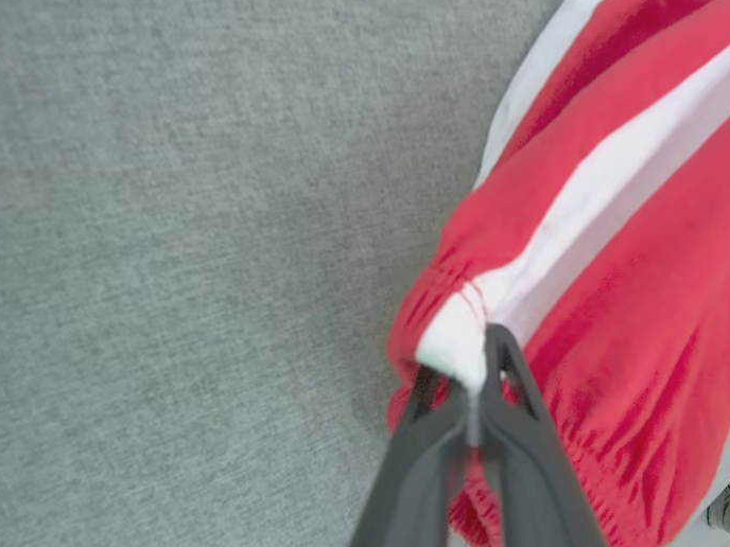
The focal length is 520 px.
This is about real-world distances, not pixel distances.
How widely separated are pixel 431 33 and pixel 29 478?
0.478 feet

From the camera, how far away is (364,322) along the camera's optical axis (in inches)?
5.81

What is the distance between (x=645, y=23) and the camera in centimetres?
17.9

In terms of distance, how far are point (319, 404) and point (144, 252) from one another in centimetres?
5.8

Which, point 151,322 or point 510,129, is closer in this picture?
point 151,322

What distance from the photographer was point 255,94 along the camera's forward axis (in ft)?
0.428

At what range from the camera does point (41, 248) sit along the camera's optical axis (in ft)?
0.390

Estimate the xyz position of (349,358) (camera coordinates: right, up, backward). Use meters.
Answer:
(-0.004, -0.024, -0.147)

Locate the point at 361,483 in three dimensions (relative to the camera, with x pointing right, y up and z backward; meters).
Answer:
(-0.001, -0.062, -0.155)

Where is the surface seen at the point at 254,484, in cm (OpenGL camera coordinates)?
(-2.8, -5.5, -14.3)

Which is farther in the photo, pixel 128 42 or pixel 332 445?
pixel 332 445

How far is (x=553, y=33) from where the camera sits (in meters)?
0.161

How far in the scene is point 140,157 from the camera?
123 millimetres

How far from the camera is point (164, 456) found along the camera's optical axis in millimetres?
133

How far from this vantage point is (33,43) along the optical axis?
4.49 inches

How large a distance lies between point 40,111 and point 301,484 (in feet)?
0.353

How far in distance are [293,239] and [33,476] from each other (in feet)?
0.248

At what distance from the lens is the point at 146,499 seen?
0.437 ft

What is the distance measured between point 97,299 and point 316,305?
49 millimetres

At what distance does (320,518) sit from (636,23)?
20.0 cm

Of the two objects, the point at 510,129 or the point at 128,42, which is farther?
the point at 510,129
